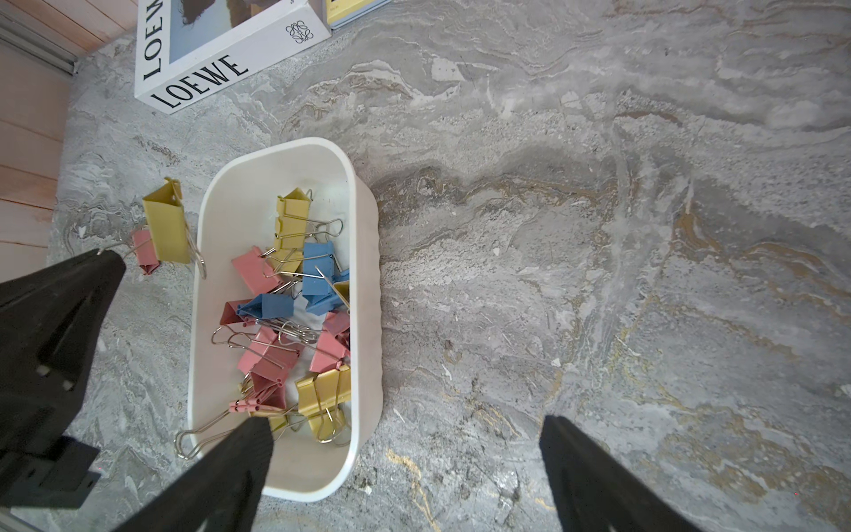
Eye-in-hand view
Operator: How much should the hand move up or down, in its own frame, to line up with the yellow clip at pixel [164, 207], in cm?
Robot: Move the gripper 3.4 cm up.
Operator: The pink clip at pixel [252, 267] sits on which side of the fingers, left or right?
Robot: Pretty sure it's left.
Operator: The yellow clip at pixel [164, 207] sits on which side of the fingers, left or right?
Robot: Pretty sure it's left.
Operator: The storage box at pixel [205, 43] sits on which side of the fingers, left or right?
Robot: Pretty sure it's left.
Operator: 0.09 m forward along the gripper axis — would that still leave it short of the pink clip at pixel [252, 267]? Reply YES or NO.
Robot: YES
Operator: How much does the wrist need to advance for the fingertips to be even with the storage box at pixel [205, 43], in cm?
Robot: Still 34.8 cm.
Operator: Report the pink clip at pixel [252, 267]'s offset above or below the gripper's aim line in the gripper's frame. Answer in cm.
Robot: Go 4.4 cm down.
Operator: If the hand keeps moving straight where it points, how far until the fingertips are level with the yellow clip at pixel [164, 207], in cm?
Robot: That'd be 11.5 cm.
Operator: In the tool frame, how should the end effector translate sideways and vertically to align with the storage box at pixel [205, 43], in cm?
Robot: Move 23.7 cm left and 14.6 cm up.
